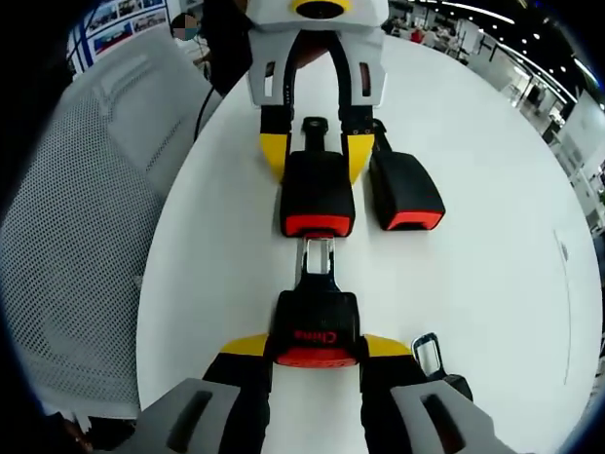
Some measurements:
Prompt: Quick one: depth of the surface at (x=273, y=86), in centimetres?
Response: approx. 12.7 centimetres

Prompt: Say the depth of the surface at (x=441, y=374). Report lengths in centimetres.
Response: approx. 9.3 centimetres

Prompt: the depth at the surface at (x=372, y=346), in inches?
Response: approx. 3.4 inches

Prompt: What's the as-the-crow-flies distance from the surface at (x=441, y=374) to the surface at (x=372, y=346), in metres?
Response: approx. 0.078 metres

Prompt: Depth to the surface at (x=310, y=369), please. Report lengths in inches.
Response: approx. 4.6 inches

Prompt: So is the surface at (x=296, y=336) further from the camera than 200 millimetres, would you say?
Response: no

